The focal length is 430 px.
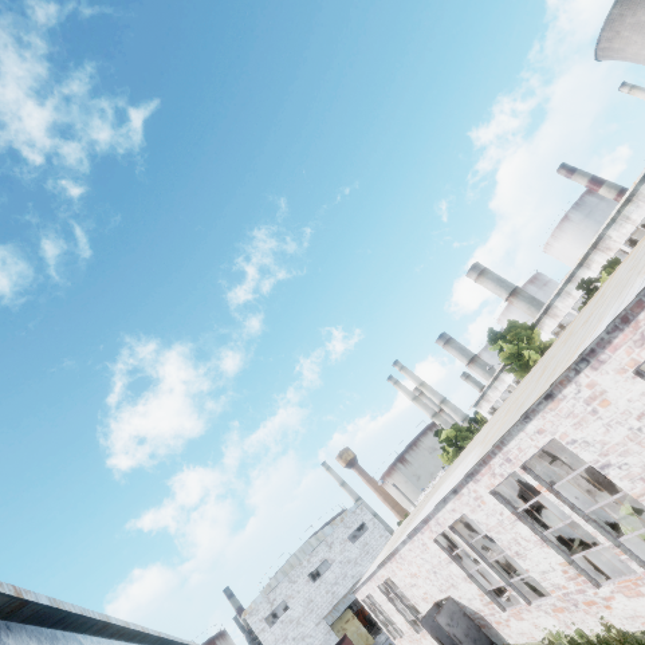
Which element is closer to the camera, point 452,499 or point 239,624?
point 452,499

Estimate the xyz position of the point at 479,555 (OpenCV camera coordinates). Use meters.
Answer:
(5.25, 8.05, 15.01)

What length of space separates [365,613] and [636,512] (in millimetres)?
63978

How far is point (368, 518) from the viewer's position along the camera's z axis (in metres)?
53.0

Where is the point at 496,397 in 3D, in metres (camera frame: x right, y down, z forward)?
(22.90, 10.36, 60.03)

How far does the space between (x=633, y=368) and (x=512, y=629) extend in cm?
1318

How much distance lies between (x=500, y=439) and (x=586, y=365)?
348cm

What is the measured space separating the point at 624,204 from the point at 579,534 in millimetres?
31271

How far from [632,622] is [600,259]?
3747 cm

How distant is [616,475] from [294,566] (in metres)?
47.6

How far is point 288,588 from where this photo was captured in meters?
47.2

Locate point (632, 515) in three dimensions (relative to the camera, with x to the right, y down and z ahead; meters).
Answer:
(7.14, 4.57, 10.67)

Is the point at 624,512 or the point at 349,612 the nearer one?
the point at 624,512

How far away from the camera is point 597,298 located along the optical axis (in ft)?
40.5

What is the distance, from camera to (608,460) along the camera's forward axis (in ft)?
29.9

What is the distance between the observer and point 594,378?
842cm

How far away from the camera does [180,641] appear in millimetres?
14264

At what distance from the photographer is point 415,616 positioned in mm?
23755

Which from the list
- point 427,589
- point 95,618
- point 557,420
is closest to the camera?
point 95,618

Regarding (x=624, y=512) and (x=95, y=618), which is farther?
(x=624, y=512)

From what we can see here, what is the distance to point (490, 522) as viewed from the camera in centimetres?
1337

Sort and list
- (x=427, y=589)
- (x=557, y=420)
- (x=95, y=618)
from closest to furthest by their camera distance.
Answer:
(x=95, y=618) < (x=557, y=420) < (x=427, y=589)

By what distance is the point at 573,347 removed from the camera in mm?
9663
